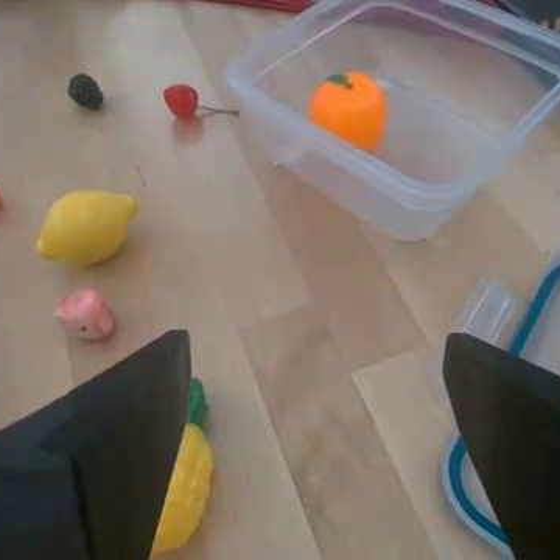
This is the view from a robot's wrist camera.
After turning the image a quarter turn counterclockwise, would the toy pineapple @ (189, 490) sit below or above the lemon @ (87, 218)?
above

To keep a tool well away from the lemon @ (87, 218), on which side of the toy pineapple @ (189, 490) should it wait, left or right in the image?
right

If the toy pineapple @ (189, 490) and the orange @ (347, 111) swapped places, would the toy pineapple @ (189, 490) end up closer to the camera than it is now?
no

